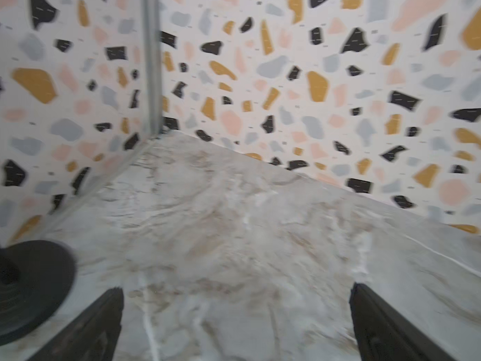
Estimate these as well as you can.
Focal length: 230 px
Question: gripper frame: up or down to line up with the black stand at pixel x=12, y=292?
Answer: Go down.

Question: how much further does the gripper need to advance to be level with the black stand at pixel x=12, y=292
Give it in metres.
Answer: Close to 0.11m.

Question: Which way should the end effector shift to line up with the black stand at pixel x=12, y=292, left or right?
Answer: Confirmed: left.

